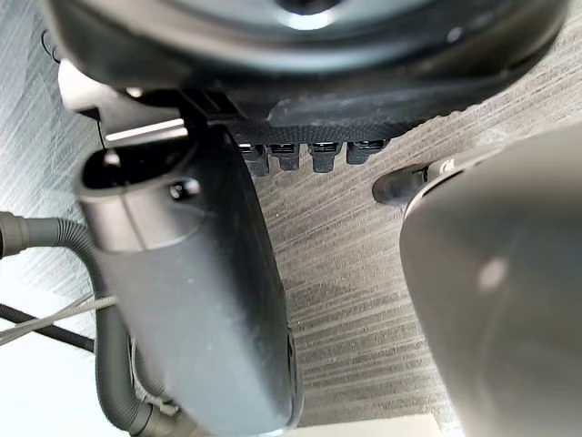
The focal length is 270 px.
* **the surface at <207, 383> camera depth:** 6.9 centimeters
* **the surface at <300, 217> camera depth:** 70.4 centimeters
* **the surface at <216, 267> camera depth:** 6.0 centimeters
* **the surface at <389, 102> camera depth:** 6.0 centimeters
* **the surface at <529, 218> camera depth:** 11.9 centimeters
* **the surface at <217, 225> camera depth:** 6.2 centimeters
